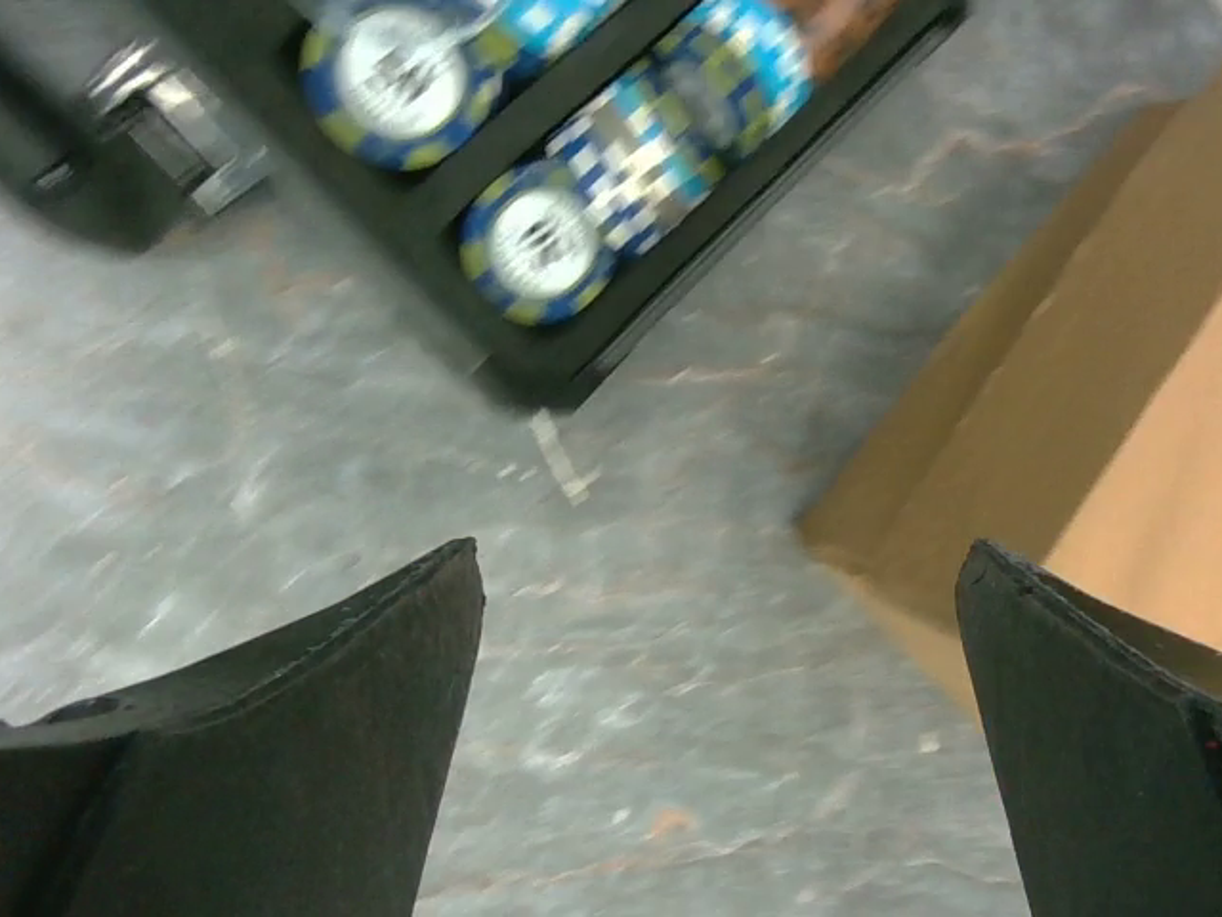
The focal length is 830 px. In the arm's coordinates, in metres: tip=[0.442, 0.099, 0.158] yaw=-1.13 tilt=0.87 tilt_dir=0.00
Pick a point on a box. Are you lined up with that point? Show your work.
Box: at (1217, 411)
Going straight down, the gripper lands at: (527, 463)
Gap right in the image ≈ 0.170 m
Gap up in the image ≈ 0.020 m
Image right, in the arm's axes = (cos(yaw), sin(yaw)) = (cos(-1.13), sin(-1.13)) = (0.427, -0.904)
Image up, in the arm's axes = (-sin(yaw), cos(yaw)) = (0.904, 0.427)
Move = gap right · image right + gap up · image up = 0.170 · (0.427, -0.904) + 0.020 · (0.904, 0.427) = (0.091, -0.145) m
New position = tip + move = (0.442, 0.099) + (0.091, -0.145) = (0.533, -0.046) m
Length of the move = √(0.091² + (-0.145)²) = 0.171 m
Lined up (within 0.02 m)? 0.171 ≥ 0.02, so no
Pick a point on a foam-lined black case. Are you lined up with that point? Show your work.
Foam-lined black case: at (548, 363)
Going straight down, the gripper lands at: (527, 463)
Gap right in the image ≈ -0.006 m (measured parallel to the ground, though from here the point appears right of the landing spot)
Gap up in the image ≈ 0.034 m
Image right, in the arm's axes = (cos(yaw), sin(yaw)) = (cos(-1.13), sin(-1.13)) = (0.427, -0.904)
Image up, in the arm's axes = (-sin(yaw), cos(yaw)) = (0.904, 0.427)
Move = gap right · image right + gap up · image up = -0.006 · (0.427, -0.904) + 0.034 · (0.904, 0.427) = (0.028, 0.020) m
New position = tip + move = (0.442, 0.099) + (0.028, 0.020) = (0.470, 0.119) m
Length of the move = √(0.028² + 0.020²) = 0.034 m
Lined up (within 0.02 m)? 0.034 ≥ 0.02, so no
